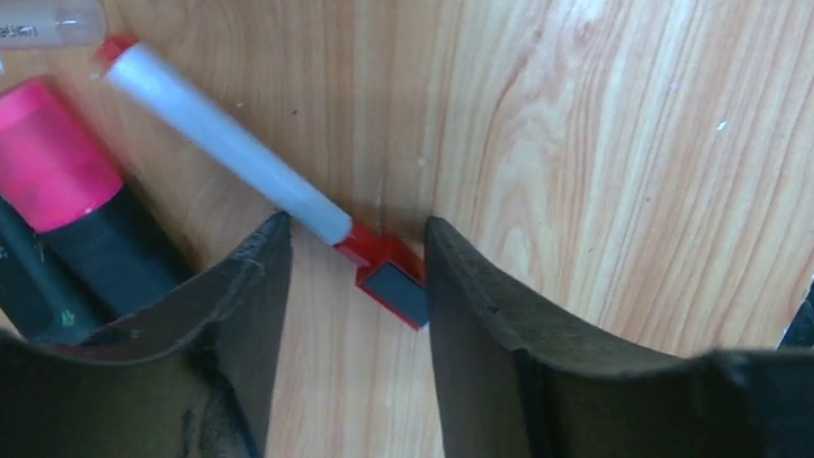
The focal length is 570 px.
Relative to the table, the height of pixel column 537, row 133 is 0.000 metres.
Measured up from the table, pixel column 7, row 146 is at 0.016 metres.
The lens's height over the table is 0.124 metres.
